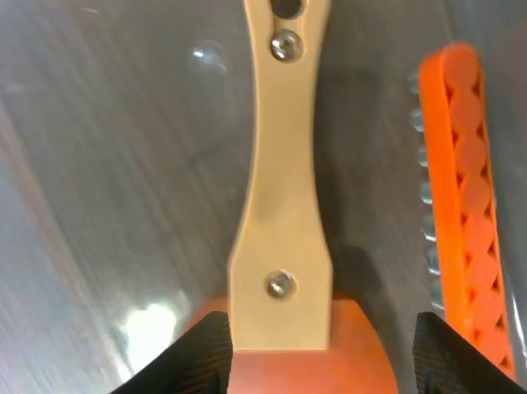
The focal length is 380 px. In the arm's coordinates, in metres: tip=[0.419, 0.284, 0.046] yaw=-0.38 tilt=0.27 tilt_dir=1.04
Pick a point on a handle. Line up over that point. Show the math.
Handle: pixel (280, 260)
Going straight down, the gripper lands at: (315, 280)
Offset right in the image ~ -0.012 m
Offset up in the image ~ 0.007 m
Image right, in the arm's axes = (cos(yaw), sin(yaw)) = (cos(-0.38), sin(-0.38)) = (0.929, -0.371)
Image up, in the arm's axes = (-sin(yaw), cos(yaw)) = (0.371, 0.929)
Move = offset right * image right + offset up * image up = -0.012 * (0.929, -0.371) + 0.007 * (0.371, 0.929) = (-0.009, 0.011) m
Goal = tip + move = (0.419, 0.284) + (-0.009, 0.011) = (0.410, 0.295) m
Length of the move = sqrt((-0.009)**2 + 0.011**2) = 0.014 m
Lined up to begin with (within 0.02 m)? 0.014 < 0.02, so yes
